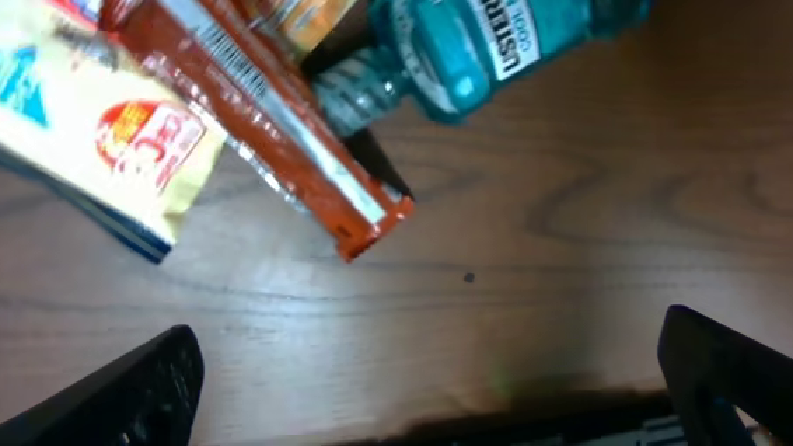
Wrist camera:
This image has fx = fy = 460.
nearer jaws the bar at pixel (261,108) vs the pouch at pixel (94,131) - The bar
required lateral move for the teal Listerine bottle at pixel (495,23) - Right
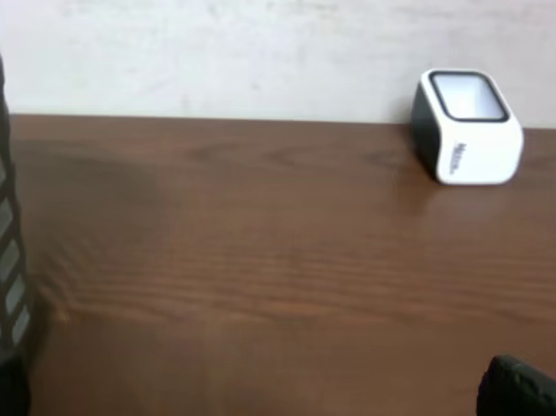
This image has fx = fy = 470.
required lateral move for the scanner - Right
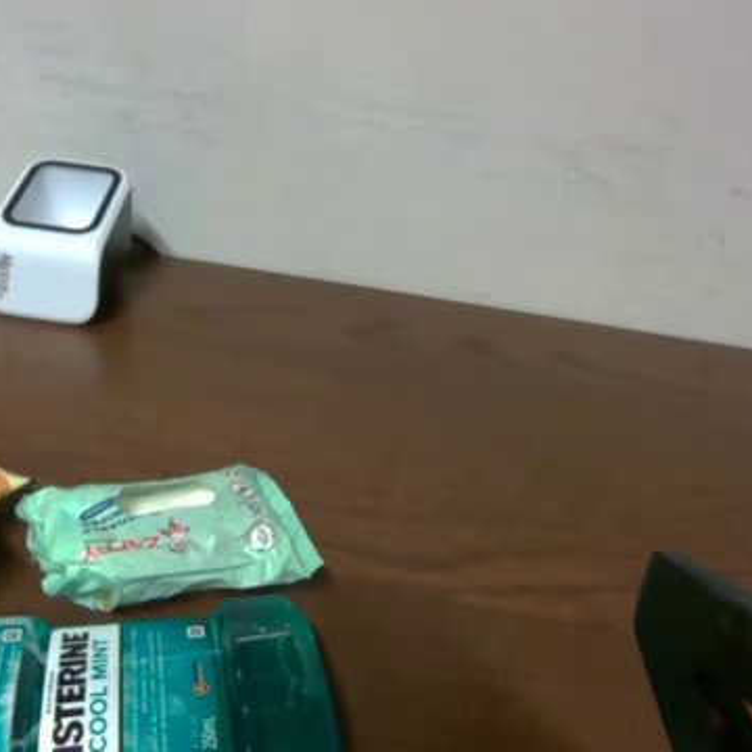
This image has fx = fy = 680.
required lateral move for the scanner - Left
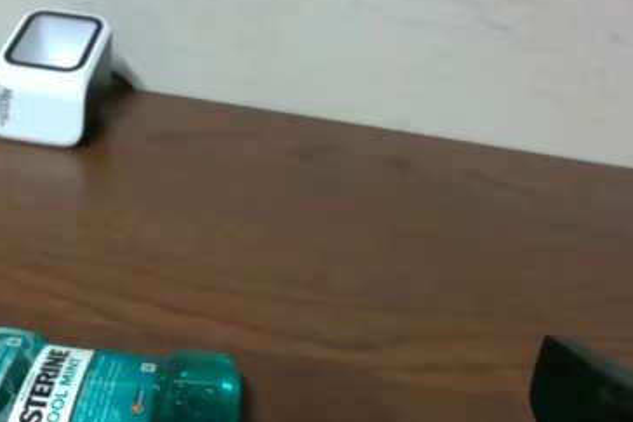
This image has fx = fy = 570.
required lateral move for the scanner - Left
